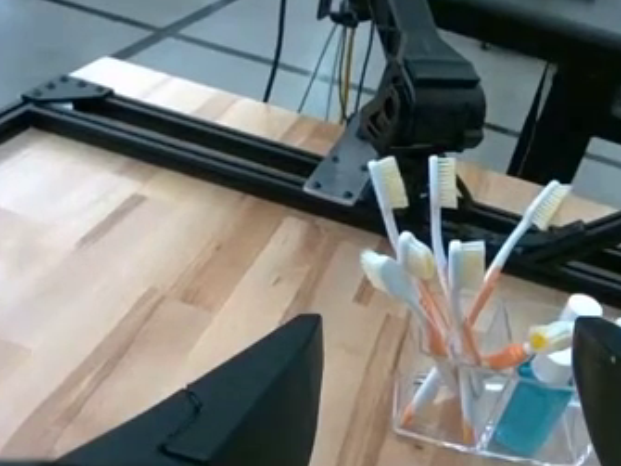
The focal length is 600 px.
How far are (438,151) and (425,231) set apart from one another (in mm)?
72

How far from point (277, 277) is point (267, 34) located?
9.350ft

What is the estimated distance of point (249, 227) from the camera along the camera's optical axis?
0.537 m

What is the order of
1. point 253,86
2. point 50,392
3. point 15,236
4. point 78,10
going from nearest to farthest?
1. point 50,392
2. point 15,236
3. point 253,86
4. point 78,10

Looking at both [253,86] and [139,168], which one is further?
[253,86]

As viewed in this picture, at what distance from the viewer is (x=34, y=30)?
2.843m

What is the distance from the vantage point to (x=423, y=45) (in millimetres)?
479

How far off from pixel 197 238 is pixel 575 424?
0.328m

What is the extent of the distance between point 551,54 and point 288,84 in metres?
2.062

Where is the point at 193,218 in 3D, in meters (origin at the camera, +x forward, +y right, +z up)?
(0.538, -0.098, 0.013)

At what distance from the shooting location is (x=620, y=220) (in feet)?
1.521

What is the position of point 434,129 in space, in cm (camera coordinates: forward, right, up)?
(47.1, 10.0, 8.3)

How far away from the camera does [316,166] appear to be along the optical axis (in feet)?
1.976

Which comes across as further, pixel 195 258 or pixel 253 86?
pixel 253 86

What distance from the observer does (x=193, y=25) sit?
3.111 metres

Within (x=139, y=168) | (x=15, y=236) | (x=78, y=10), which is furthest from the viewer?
(x=78, y=10)

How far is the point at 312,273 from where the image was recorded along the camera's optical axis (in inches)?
19.56

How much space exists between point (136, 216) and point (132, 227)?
0.59 inches

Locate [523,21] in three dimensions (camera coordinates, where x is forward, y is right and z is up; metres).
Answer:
(0.714, 0.264, 0.263)

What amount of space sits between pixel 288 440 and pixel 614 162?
8.101ft

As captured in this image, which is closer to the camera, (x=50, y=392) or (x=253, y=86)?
(x=50, y=392)

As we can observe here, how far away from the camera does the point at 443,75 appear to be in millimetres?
466

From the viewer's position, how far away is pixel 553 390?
0.331 m
